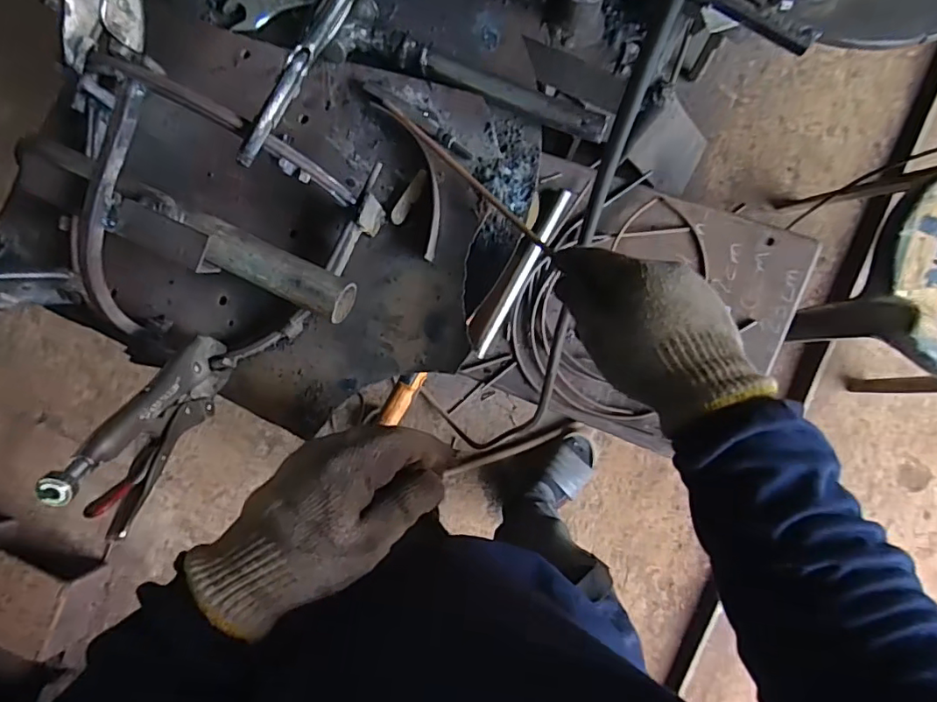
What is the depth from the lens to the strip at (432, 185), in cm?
42.2
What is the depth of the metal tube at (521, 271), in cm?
73.0
